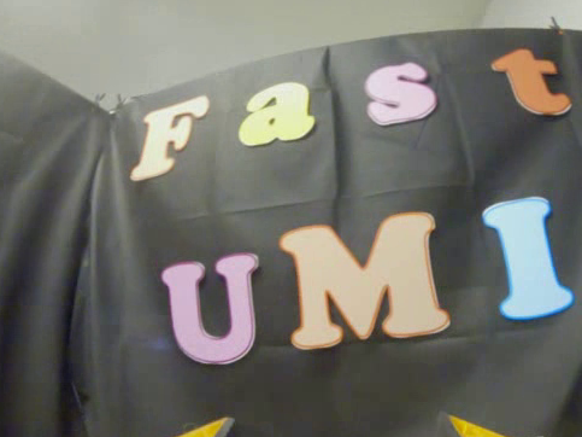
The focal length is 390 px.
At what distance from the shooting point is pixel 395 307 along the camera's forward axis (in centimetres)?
87.3

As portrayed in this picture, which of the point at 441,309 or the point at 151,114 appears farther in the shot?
the point at 151,114

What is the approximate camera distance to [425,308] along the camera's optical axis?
0.847 metres

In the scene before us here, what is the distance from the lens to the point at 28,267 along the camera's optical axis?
986mm

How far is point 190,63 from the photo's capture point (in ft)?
5.452

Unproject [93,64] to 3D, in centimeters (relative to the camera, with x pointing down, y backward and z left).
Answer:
(-88.6, -162.1, 97.6)

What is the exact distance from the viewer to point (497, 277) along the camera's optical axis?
2.676ft

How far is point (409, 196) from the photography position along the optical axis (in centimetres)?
97.1

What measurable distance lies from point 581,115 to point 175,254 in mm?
1270

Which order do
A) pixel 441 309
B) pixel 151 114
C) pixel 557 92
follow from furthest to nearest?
pixel 151 114 → pixel 557 92 → pixel 441 309

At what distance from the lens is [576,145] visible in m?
0.849

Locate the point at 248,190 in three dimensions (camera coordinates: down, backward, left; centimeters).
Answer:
(-9.5, -113.2, 12.2)

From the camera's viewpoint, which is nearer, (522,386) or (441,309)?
(522,386)

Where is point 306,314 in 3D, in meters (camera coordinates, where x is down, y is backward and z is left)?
(0.267, -0.937, -0.036)

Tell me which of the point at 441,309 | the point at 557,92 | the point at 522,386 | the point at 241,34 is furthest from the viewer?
the point at 241,34

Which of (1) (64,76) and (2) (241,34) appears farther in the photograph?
(2) (241,34)

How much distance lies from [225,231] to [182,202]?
20.5cm

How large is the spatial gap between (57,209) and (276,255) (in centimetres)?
75.8

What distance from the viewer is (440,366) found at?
0.783 metres

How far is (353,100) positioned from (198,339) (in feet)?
2.973

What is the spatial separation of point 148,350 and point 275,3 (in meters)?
2.183

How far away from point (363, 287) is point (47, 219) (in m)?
0.992

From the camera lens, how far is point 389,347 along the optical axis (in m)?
0.841
